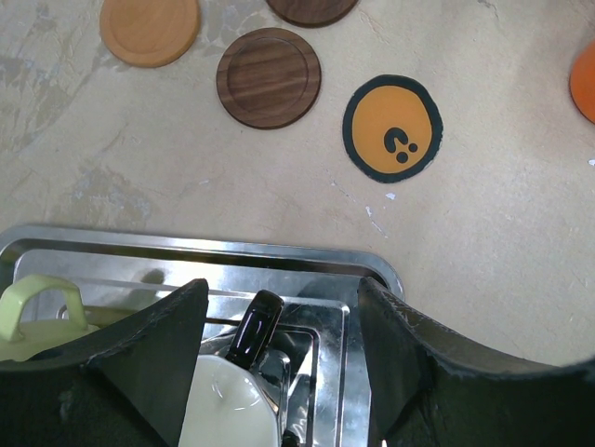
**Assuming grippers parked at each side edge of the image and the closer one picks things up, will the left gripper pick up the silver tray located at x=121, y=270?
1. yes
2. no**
1.

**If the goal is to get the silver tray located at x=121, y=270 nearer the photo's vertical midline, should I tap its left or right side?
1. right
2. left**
2.

